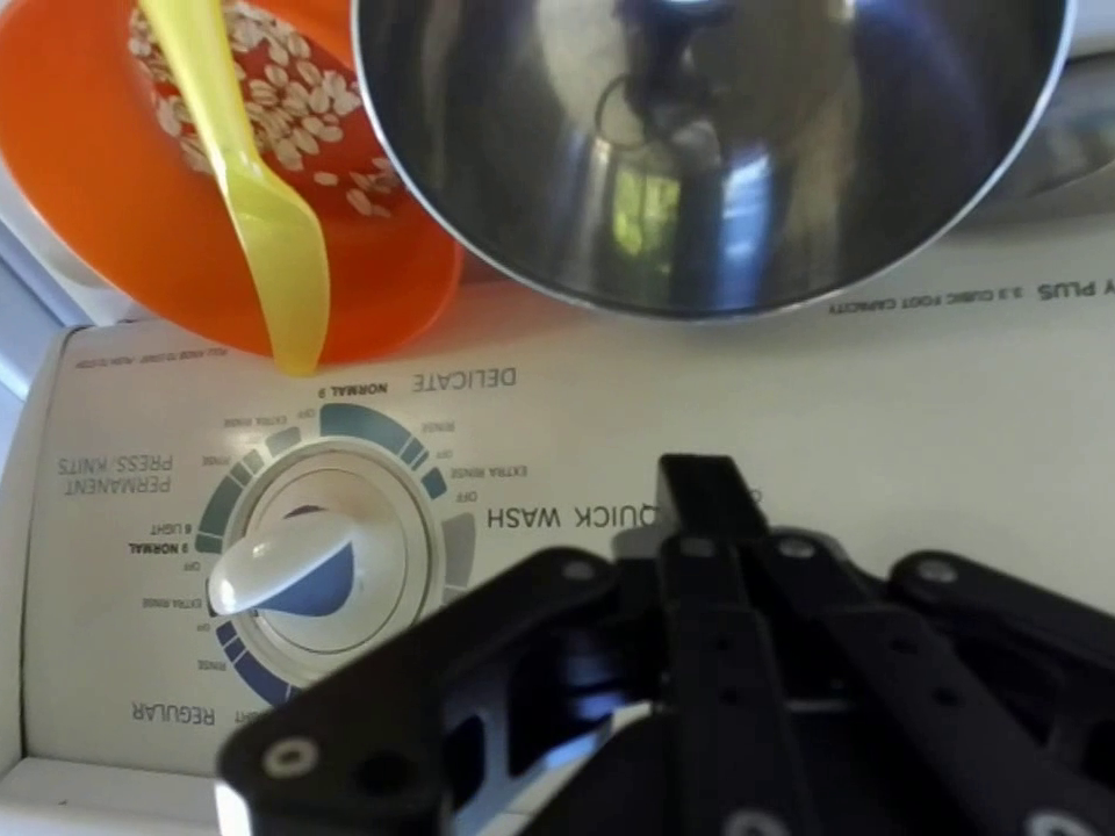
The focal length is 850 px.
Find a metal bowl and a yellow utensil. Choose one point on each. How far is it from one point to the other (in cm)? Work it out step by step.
Metal bowl: at (695, 158), depth ~ 18.1 cm
Yellow utensil: at (277, 222), depth ~ 21.0 cm
Offset in the image plane ~ 9.8 cm
Depth offset = 21.0 - 18.1 = 2.9 cm
Straight-line distance = sqrt(offset in the image plane**2 + depth offset**2) = sqrt(9.8**2 + 2.9**2) = 10.2 cm
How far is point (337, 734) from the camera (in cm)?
8.8
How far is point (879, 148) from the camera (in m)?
0.166
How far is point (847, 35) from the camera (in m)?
0.162
